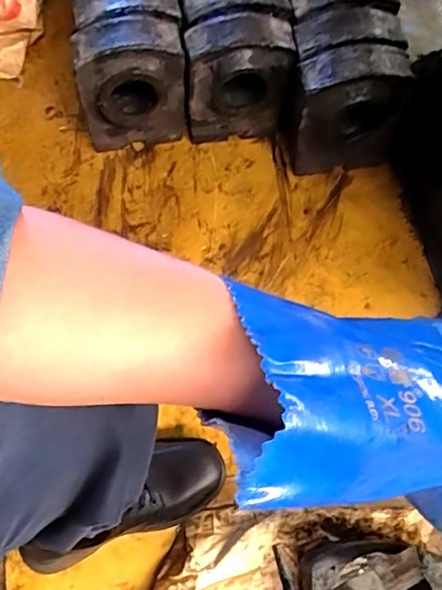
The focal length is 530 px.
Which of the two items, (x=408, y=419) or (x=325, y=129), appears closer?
(x=408, y=419)

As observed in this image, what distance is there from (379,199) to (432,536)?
19.50 inches

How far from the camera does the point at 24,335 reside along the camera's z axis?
0.665 ft

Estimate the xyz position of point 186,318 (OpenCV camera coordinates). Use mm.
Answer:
(-14, 10, 214)

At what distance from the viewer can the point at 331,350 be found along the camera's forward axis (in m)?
0.21

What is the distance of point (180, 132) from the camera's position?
0.90 m

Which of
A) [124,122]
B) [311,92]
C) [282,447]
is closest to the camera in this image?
[282,447]

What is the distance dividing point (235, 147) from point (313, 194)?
15.8 centimetres

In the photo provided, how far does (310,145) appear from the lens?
835mm

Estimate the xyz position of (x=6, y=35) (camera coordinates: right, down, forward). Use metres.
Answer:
(-0.403, -0.482, 1.006)

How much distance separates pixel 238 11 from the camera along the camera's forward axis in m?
0.78

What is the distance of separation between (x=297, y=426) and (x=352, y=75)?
2.180 feet

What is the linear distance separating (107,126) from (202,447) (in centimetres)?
54.0

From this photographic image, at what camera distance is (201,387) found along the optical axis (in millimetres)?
217

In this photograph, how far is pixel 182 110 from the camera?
0.86m

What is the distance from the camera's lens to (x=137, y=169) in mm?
898

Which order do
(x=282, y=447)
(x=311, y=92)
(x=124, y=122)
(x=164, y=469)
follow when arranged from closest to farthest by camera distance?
1. (x=282, y=447)
2. (x=164, y=469)
3. (x=311, y=92)
4. (x=124, y=122)

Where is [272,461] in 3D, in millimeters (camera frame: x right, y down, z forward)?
(18, 57, 177)

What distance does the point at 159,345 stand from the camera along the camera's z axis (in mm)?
209

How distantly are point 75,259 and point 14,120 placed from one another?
862 mm

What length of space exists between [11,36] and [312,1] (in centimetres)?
57.8

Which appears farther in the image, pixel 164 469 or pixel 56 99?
pixel 56 99

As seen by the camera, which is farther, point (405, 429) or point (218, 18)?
point (218, 18)
